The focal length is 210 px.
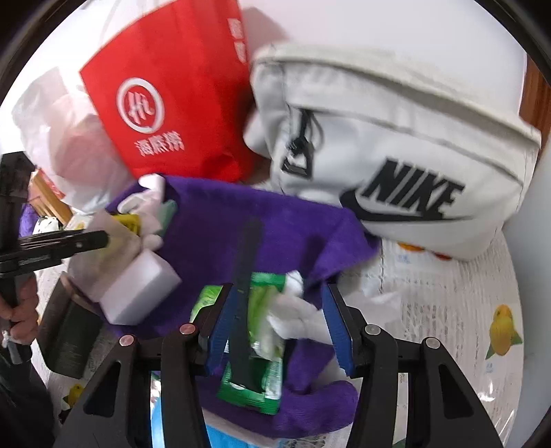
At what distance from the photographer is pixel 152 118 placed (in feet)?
0.67

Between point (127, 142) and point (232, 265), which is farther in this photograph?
point (127, 142)

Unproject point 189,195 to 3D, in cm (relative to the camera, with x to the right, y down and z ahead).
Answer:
(-12.5, -5.4, 27.3)

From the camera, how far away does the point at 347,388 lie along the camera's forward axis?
0.402 ft

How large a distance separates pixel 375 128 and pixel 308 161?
2.65 inches

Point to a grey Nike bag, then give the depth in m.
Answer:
(396,165), 0.144 m

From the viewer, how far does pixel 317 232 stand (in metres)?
0.21

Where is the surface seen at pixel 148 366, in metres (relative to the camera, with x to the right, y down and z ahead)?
(-0.052, 0.052, 0.060)

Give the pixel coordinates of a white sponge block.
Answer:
(137,289)

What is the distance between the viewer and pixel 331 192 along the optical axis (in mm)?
196

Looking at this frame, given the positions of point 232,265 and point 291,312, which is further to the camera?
point 232,265

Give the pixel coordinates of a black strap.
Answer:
(246, 293)

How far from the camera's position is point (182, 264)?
22.1 centimetres

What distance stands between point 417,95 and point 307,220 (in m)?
0.16

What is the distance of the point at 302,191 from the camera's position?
0.22 meters

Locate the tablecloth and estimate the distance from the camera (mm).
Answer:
[448, 310], 154 mm

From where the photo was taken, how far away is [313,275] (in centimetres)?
17.6

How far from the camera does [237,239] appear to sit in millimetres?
234

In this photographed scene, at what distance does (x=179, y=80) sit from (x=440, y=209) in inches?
11.39

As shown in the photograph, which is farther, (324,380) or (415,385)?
(324,380)

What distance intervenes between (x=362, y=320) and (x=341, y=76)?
0.17 m
